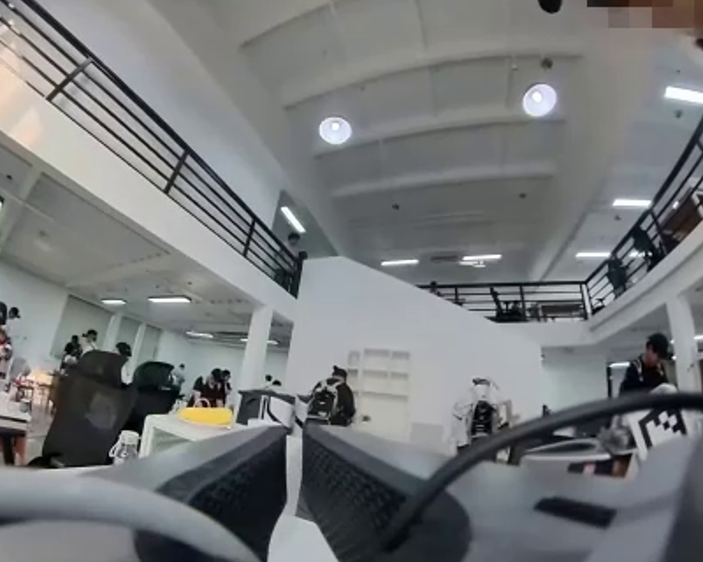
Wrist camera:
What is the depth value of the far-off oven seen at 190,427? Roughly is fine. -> Its depth is about 0.5 m.
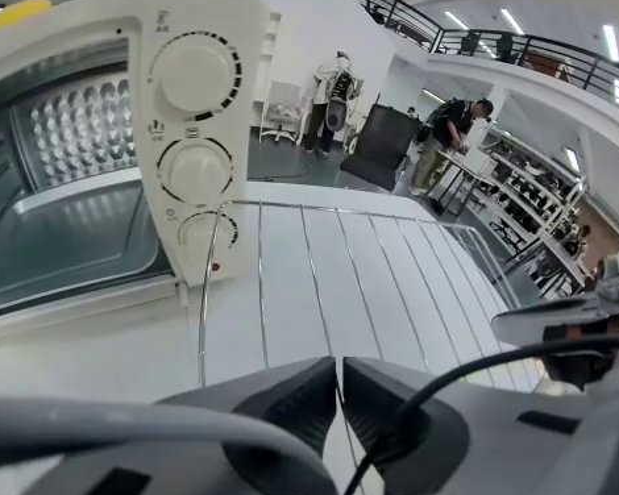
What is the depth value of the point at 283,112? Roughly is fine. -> Its depth is about 2.7 m.
